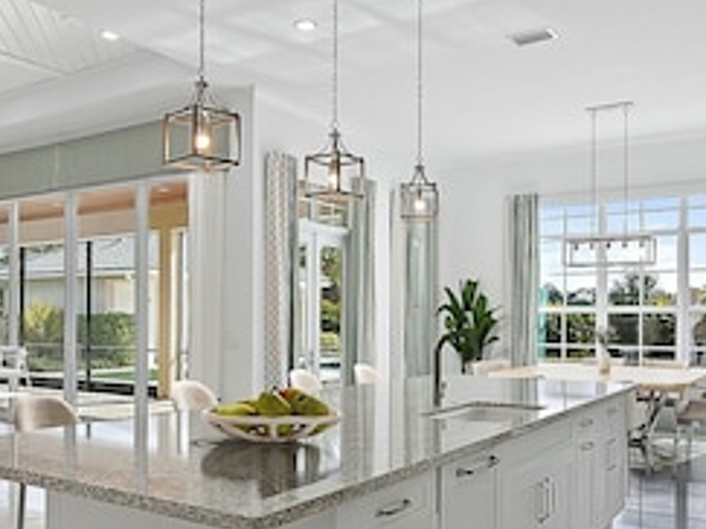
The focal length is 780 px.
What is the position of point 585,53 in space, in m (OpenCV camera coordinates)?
(1.57, -1.41, 5.58)

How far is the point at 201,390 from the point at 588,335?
5.76m

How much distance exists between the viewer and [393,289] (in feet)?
29.2

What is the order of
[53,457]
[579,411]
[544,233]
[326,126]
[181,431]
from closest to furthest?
[53,457], [181,431], [579,411], [326,126], [544,233]

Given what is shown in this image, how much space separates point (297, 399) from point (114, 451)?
60 cm

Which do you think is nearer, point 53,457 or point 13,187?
point 53,457

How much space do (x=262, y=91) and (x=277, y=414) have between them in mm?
4518

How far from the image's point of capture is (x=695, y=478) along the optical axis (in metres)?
6.10

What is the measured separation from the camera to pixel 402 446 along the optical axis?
238 cm

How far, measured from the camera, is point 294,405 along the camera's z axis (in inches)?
98.6

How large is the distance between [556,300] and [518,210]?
113cm

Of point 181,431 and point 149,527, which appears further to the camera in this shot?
point 181,431

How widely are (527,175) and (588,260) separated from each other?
123 centimetres

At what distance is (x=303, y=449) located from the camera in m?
2.37

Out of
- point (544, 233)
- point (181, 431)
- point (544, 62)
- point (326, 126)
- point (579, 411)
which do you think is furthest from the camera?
point (544, 233)

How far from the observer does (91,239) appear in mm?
8067

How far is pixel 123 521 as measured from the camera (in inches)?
89.2

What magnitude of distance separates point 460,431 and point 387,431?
26cm

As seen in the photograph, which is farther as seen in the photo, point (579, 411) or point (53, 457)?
point (579, 411)

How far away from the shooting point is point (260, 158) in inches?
258

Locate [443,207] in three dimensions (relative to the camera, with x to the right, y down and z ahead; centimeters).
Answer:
(109, -66, 986)

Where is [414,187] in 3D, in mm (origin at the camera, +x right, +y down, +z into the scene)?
(326, -409, 4418)

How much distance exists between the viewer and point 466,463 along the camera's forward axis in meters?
2.61
